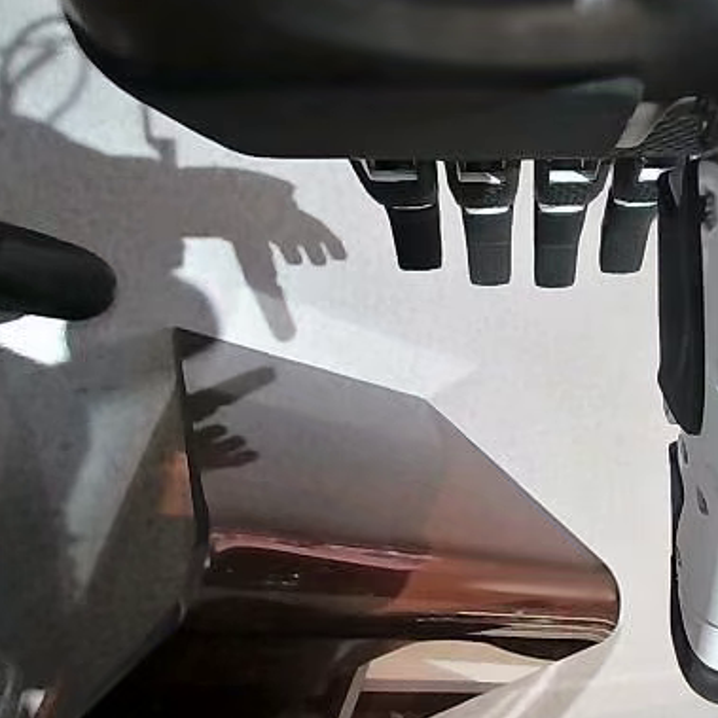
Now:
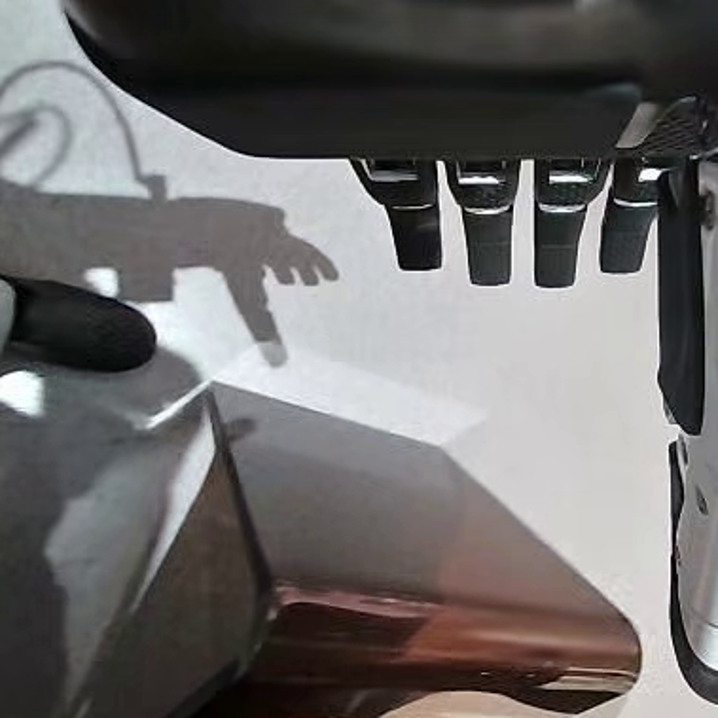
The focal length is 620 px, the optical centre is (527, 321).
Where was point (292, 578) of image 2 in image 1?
[232, 524]
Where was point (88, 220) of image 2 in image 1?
[36, 154]
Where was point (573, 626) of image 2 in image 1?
[551, 574]
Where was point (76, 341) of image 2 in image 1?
[28, 284]
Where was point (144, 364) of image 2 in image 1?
[105, 311]
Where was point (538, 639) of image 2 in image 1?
[514, 588]
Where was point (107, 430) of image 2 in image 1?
[69, 378]
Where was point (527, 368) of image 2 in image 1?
[515, 318]
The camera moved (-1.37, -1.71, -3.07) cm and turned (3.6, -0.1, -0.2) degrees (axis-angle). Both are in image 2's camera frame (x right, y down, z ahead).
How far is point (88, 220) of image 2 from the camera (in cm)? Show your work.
In image 1: (36, 154)
Lens distortion: small
With the camera's turn undone = (36, 154) rotated by (-3.6, 0.1, 0.2) degrees = (46, 194)
Parallax in x = 46 − 88 = -42 px
Pixels from centre = 46 − 527 = -481 px
Depth = (focal length × move right − pixels from centre × move ahead) ÷ parallax = (620 × (-1.37) − (-481) × (-3.07)) ÷ (-42) = (-849.4 − 1476.67) ÷ (-42) = -2326.07 ÷ (-42) = 55.4 cm
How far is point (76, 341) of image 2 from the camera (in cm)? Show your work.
In image 1: (28, 284)
Lens distortion: small
With the camera's turn undone = (28, 284) rotated by (-3.6, 0.1, 0.2) degrees = (31, 321)
Parallax in x = 31 − 76 = -45 px
Pixels from centre = 31 − 527 = -496 px
Depth = (focal length × move right − pixels from centre × move ahead) ÷ parallax = (620 × (-1.37) − (-496) × (-3.07)) ÷ (-45) = (-849.4 − 1522.72) ÷ (-45) = -2372.12 ÷ (-45) = 52.7 cm
